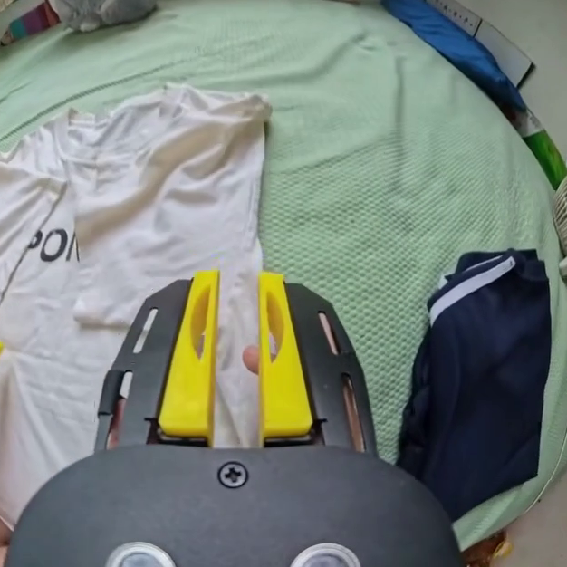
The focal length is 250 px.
depth at point (147, 128) ... 28.1 cm
closer one (point (388, 446), point (184, 128)) ... Point (388, 446)
additional distance point (271, 59) beyond point (425, 372) ... 16.6 cm
point (398, 348) z-depth ... 24.1 cm
point (36, 190) depth ... 23.4 cm
